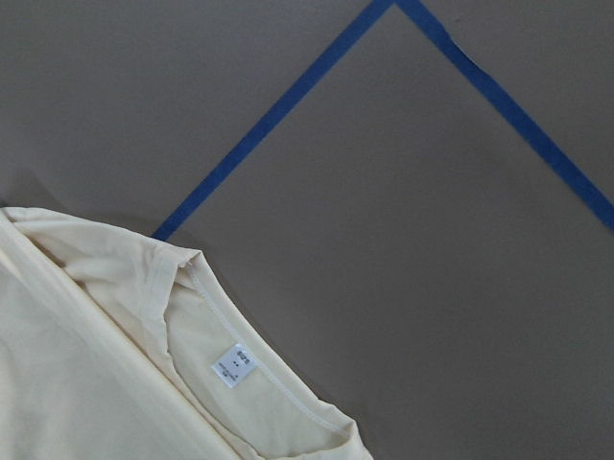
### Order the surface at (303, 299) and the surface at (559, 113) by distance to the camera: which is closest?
the surface at (559, 113)

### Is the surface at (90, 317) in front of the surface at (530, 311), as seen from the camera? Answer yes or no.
no

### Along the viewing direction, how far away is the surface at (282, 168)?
approx. 11.0 in

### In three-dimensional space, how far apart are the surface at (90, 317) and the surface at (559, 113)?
approx. 12.9 in

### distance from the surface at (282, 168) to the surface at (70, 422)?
approx. 9.9 in

